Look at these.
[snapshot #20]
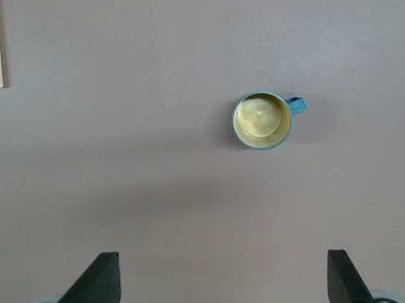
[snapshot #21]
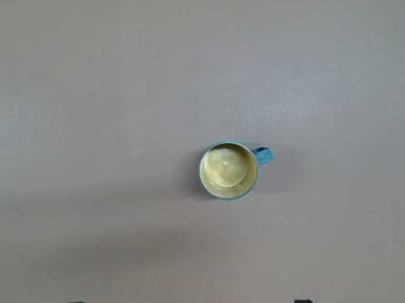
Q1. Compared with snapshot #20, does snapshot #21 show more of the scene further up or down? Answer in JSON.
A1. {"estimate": "up"}

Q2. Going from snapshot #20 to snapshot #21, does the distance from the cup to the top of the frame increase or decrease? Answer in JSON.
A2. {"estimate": "increase"}

